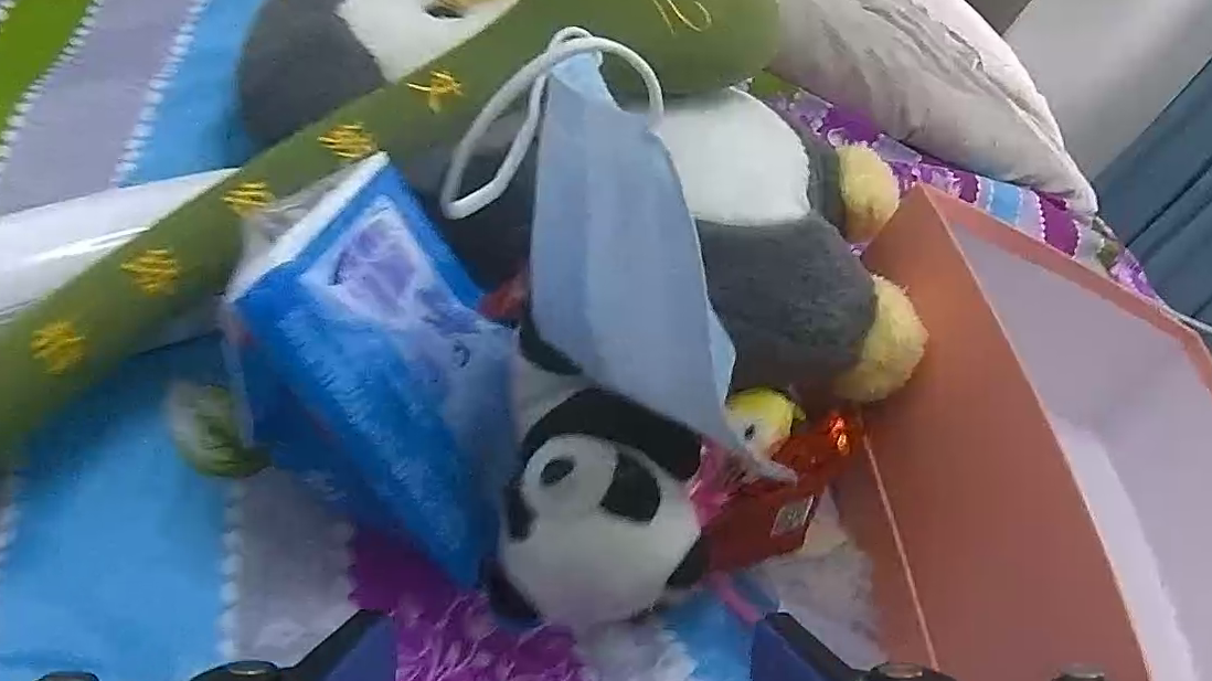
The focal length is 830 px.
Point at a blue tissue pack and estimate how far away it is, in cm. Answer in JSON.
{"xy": [371, 373], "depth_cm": 21.2}
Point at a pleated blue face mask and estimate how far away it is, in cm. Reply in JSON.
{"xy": [617, 273], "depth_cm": 18.9}
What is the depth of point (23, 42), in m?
0.32
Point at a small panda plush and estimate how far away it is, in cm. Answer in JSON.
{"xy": [598, 542], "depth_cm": 22.1}
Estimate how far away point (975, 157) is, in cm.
68.3
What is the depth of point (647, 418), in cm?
23.3
